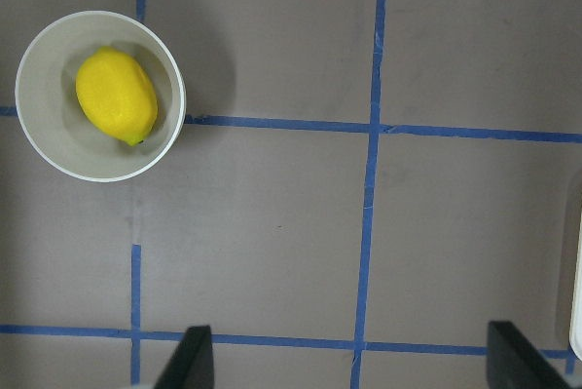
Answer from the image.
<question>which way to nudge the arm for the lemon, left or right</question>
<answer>Left</answer>
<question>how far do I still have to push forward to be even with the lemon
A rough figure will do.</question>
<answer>Roughly 27 centimetres</answer>
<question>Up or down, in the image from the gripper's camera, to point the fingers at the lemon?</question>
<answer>Up</answer>
